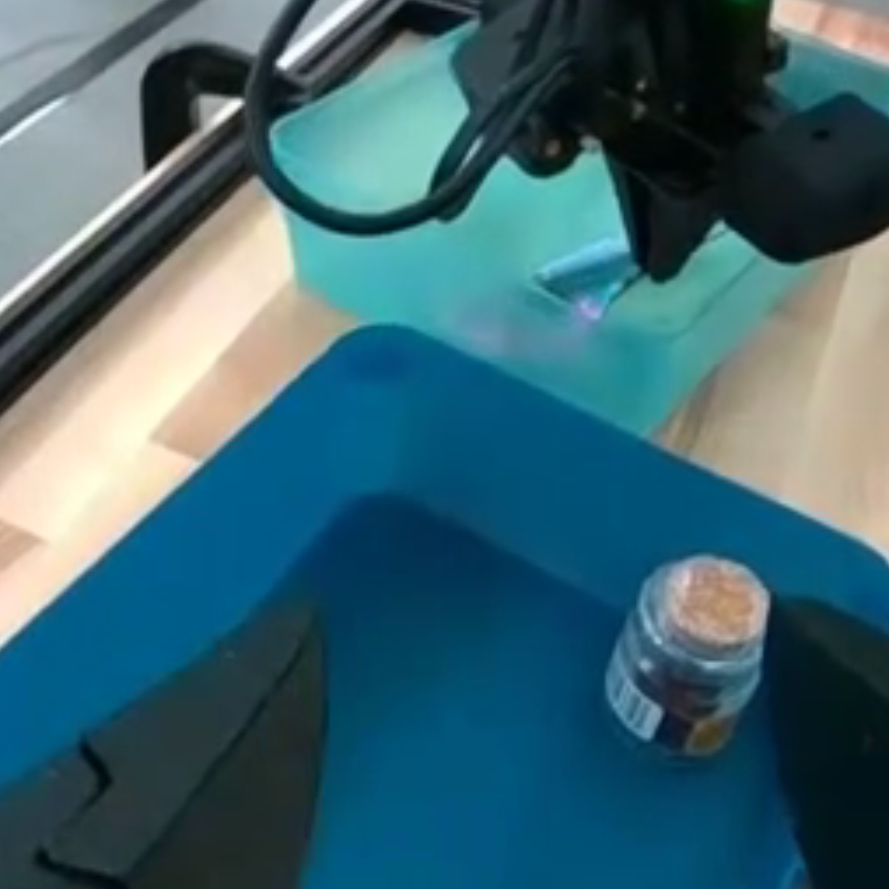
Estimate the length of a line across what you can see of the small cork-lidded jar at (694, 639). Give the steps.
Physical size ≈ 5.7 cm
Edge pixels: (660, 742), (721, 560)
Size in the image = √((721 - 660)² + (742 - 560)²) = 192 px
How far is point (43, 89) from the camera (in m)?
2.305
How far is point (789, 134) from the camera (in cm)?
36.2
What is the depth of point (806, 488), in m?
0.427
